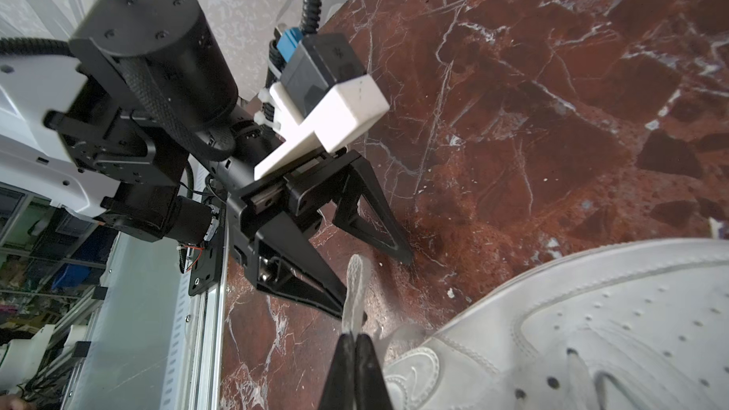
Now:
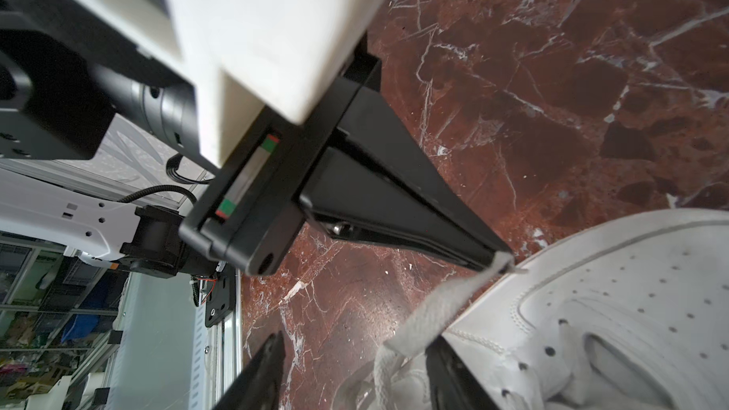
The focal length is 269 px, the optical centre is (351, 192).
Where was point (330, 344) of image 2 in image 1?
[314, 331]
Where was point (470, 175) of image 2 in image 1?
[483, 171]
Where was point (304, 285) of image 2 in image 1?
hidden
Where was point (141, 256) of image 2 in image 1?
[124, 212]
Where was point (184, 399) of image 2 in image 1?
[161, 364]
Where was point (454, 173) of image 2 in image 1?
[466, 167]
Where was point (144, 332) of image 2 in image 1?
[127, 292]
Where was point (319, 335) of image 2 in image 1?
[303, 319]
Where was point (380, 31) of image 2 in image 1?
[401, 3]
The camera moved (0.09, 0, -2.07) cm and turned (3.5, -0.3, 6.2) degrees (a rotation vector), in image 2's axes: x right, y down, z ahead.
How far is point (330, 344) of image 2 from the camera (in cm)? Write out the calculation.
Same point in image 1: (314, 331)
Lens distortion: small, but non-square pixels can throw off triangulation
Depth ≈ 27.3 cm
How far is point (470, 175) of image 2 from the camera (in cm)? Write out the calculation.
Same point in image 1: (483, 171)
Lens distortion: small
With the camera's turn undone = (483, 171) rotated by (-3.5, 0.3, -6.2) degrees = (482, 173)
Parallax in x = 482 − 470 = 12 px
Pixels from centre = 482 − 351 = 131 px
Depth = (focal length × move right − pixels from centre × move ahead) ÷ parallax = (269 × 0.09 − 131 × (-2.07)) ÷ 12 = (24.21 − (-271.17)) ÷ 12 = 295.38 ÷ 12 = 24.6 cm
